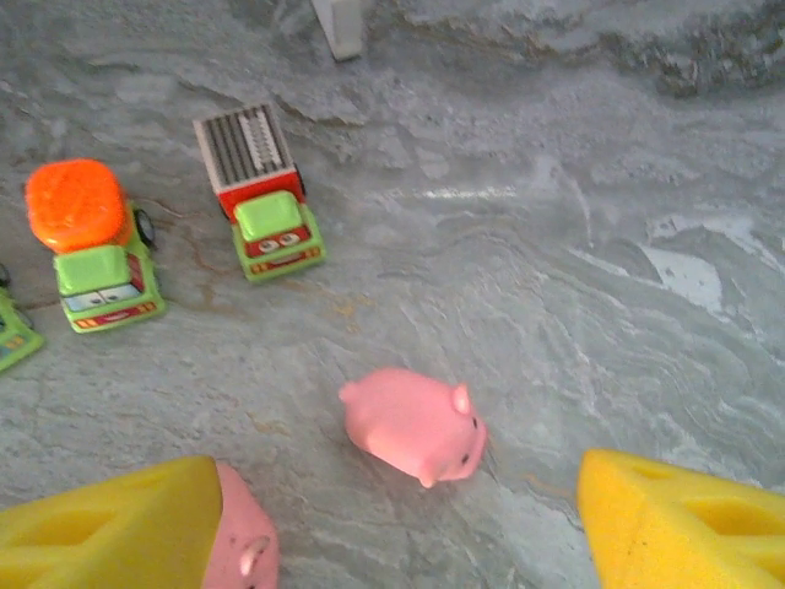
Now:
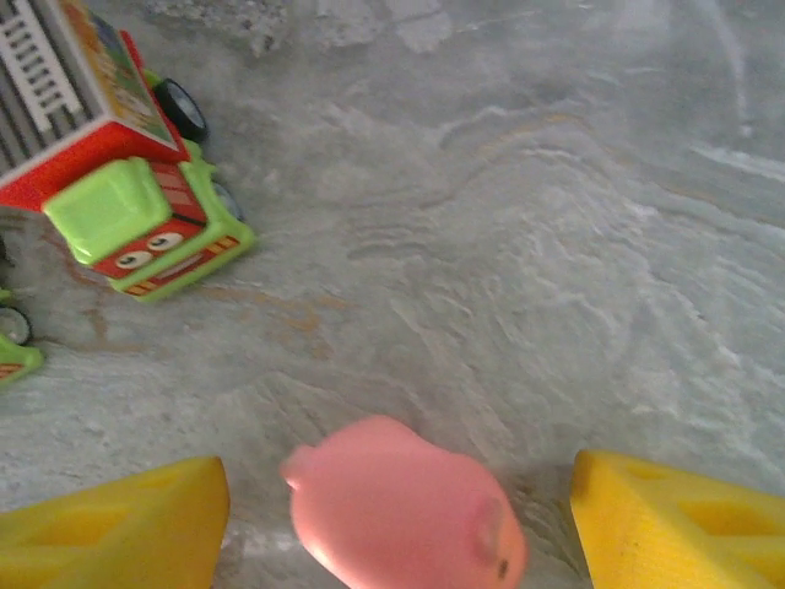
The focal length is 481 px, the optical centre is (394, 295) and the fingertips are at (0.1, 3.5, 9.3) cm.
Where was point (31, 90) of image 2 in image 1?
[256, 150]
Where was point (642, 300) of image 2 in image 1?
[539, 321]
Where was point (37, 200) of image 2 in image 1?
[236, 201]
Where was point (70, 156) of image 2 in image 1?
[267, 183]
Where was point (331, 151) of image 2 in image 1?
[376, 218]
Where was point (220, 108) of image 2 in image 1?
[314, 185]
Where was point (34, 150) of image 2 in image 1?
[251, 176]
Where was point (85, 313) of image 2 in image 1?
[199, 286]
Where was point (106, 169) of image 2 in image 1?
[278, 193]
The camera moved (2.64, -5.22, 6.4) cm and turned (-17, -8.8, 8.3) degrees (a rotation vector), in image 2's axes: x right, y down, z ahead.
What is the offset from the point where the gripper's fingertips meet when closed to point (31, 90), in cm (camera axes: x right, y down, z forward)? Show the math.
Same point in image 1: (256, 150)
Lens distortion: small
Corrected for the turn = (256, 150) rotated by (17, 8.8, -8.3) degrees = (288, 3)
Parallax in x = 288 − 31 = 257 px
Pixels from centre = 288 − 394 = -106 px
Depth = (focal length × move right − pixels from centre × move ahead) / parallax = (481 × 2.64 − (-106) × 6.4) / 257 = (1269.84 − (-678.4)) / 257 = 1948.24 / 257 = 7.6 cm
Right of the camera = (x − centre x) × depth / focal length = (31 − 394) × 7.6 / 481 = -5.7 cm
Down from the camera = (y − centre y) × depth / focal length = (90 − 295) × 7.6 / 481 = -3.2 cm
Offset = (right, down, depth) − fingertips = (-5.7, -3.2, 7.6) − (0.1, 3.5, 9.3) = (-5.8, -6.7, -1.7) cm
If I closed now, would that point be between the fingertips? no
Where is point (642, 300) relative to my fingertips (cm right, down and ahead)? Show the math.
Same point in image 1: (539, 321)
Lens distortion: small
Corrected for the turn = (539, 321) rotated by (17, 8.8, -8.3) degrees = (623, 144)
Parallax in y = 144 − 300 = -156 px
Pixels from centre = 144 − 295 = -151 px
Depth = (focal length × move down − pixels from centre × move ahead) / parallax = (481 × (-5.22) − (-151) × 6.4) / (-156) = (-2510.82 − (-966.4)) / (-156) = -1544.42 / (-156) = 9.9 cm
Right of the camera = (x − centre x) × depth / focal length = (642 − 394) × 9.9 / 481 = 5.1 cm
Down from the camera = (y − centre y) × depth / focal length = (300 − 295) × 9.9 / 481 = 0.1 cm
Offset = (right, down, depth) − fingertips = (5.1, 0.1, 9.9) − (0.1, 3.5, 9.3) = (5.0, -3.4, 0.6) cm
If I closed now, would that point be between the fingertips? no
